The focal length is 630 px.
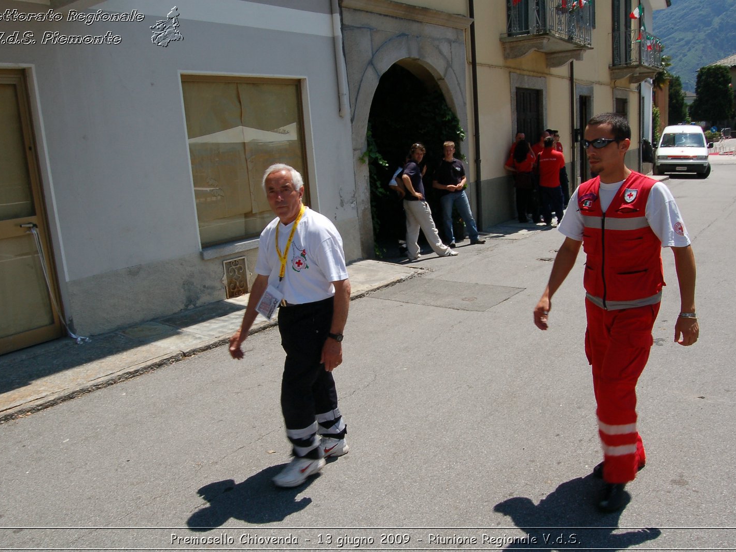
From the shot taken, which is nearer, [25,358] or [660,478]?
[660,478]

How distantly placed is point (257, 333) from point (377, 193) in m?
4.21

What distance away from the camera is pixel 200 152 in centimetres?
733

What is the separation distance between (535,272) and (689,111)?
82.5 meters

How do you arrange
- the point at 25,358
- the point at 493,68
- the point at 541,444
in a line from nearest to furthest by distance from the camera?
the point at 541,444 < the point at 25,358 < the point at 493,68

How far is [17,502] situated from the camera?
348cm

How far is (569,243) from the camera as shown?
336 cm

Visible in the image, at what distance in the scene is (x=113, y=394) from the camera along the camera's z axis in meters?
5.02

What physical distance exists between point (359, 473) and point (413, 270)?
5.61 metres

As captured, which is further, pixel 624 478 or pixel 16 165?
pixel 16 165

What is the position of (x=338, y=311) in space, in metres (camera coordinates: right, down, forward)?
(-0.15, 0.19, 3.35)

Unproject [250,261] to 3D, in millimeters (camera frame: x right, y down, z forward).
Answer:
(-1452, -183, 7819)

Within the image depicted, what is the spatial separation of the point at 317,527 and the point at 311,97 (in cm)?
658

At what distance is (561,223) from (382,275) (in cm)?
530

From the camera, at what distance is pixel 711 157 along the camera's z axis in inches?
1449

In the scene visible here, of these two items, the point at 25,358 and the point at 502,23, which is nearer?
the point at 25,358

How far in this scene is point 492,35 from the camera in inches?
509

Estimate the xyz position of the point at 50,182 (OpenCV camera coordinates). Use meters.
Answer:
(-2.91, -0.86, 5.81)

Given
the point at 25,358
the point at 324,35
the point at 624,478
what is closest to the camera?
the point at 624,478

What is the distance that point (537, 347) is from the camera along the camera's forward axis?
5545 mm

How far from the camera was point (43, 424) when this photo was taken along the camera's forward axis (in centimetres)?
453

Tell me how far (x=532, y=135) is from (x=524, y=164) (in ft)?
7.59

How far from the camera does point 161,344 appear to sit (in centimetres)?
595
